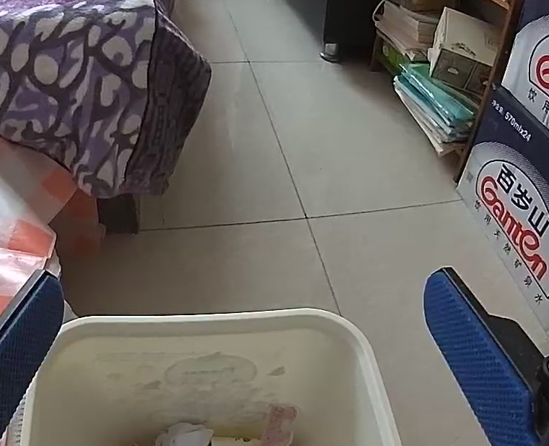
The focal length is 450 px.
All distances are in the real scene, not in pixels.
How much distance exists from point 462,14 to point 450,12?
1.17 inches

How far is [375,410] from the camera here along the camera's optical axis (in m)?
0.266

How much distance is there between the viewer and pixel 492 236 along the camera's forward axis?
29.20 inches

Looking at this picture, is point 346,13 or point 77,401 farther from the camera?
point 346,13

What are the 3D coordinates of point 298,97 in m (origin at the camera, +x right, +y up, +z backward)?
(0.060, 0.303, -1.050)

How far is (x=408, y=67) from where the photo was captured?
89.5 cm

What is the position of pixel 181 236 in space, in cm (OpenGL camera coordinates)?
(-14.7, -2.4, -70.3)

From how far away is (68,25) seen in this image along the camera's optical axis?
0.447m

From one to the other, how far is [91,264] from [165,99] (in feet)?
0.935

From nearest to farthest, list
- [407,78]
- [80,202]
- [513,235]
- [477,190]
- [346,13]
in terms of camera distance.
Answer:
[80,202], [513,235], [477,190], [407,78], [346,13]

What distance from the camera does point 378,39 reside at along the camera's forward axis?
1.112m

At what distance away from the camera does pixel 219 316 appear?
11.87 inches

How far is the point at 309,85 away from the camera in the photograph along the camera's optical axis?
1095 millimetres

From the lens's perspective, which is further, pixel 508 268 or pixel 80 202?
pixel 508 268

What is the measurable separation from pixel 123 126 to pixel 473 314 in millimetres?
476

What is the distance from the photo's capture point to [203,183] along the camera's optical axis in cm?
79.8

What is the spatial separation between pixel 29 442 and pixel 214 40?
4.091 ft

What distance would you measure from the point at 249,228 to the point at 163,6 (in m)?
0.385

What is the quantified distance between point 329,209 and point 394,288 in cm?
19.1

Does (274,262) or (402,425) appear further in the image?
(274,262)

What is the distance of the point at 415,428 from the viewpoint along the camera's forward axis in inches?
20.21

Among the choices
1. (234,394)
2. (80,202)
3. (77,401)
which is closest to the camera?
(77,401)

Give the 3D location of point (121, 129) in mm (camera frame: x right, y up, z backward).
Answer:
(-178, 107, -491)
